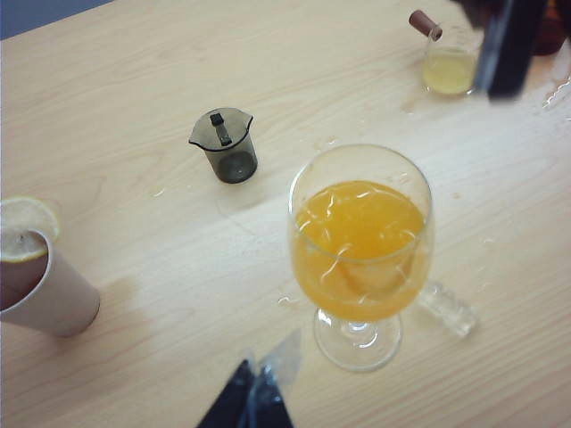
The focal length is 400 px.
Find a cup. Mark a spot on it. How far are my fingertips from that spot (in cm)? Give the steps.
Where the fingertips would meet: at (253, 377), depth ≈ 9.5 cm
Cup: at (48, 299), depth ≈ 32.4 cm
Ahead = object depth − fingertip depth = 32.4 − 9.5 = 22.9 cm
Right of the fingertips ≈ -18.5 cm
Down from the fingertips ≈ 2.9 cm
Straight-line distance = √(ahead² + right² + down²) = √(22.9² + (-18.5)² + 2.9²) = 29.6 cm
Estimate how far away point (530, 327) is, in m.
0.337
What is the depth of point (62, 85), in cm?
58.7
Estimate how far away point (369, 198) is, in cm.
21.9
